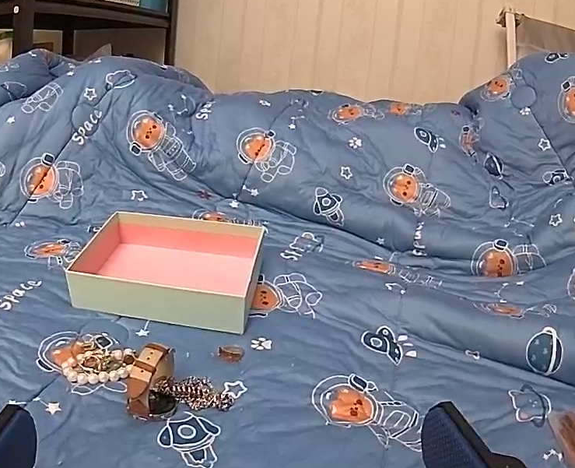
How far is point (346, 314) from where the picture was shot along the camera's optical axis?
0.54m

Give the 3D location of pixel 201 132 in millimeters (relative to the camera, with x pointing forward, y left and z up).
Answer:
(813, 146, 178)

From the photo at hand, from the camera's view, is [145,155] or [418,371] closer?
[418,371]

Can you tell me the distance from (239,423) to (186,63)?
154.8 cm

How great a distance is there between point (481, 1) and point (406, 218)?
1041 millimetres

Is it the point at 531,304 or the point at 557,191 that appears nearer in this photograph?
the point at 531,304

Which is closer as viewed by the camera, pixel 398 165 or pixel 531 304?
pixel 531 304

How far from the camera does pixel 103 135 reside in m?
0.75

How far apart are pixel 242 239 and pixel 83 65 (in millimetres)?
469

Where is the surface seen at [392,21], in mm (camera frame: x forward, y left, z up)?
(1440, -358, 695)

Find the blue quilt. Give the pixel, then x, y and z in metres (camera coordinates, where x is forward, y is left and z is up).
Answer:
(383, 467), at (0.333, -0.078, -0.177)

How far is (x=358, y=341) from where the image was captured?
493 millimetres

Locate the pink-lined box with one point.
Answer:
[166, 272]

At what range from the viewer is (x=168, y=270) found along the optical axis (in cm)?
57.7

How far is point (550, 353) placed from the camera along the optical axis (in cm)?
45.0

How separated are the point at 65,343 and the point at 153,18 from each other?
1.36 metres

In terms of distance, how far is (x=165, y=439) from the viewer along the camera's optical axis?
0.32 m

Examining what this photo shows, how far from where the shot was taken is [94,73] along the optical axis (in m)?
0.76

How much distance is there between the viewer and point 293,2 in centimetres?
149.9
